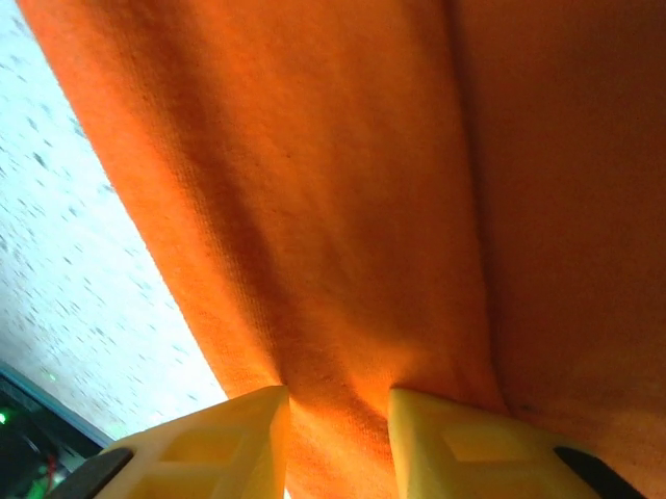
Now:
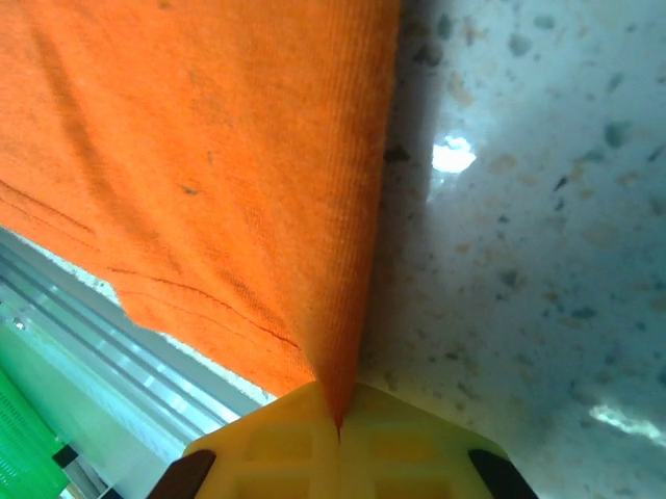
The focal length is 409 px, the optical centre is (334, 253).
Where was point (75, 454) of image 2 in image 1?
out of view
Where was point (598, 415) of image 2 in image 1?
out of view
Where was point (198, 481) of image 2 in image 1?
on the gripper
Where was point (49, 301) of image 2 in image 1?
out of view
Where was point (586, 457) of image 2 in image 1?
out of view
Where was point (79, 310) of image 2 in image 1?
out of view
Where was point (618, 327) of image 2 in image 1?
out of view
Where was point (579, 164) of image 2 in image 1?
out of view
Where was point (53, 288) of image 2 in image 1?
out of view
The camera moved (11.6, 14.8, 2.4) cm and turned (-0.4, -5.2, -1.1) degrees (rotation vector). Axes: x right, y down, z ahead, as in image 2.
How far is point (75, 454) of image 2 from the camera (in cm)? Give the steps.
Same point in image 1: out of view, so can't triangulate
Depth by eye ≈ 61.1 cm
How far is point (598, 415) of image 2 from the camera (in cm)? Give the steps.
Same point in image 1: out of view, so can't triangulate
Depth by eye ≈ 6.3 cm
